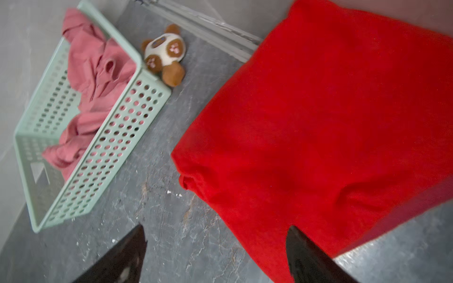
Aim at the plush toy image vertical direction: up
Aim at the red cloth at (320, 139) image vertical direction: up
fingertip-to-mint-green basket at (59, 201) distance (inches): 12.6
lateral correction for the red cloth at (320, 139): right
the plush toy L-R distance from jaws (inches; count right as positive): -3.4
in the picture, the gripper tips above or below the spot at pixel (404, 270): above
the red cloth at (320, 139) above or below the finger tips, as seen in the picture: above
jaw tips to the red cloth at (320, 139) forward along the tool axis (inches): 3.0
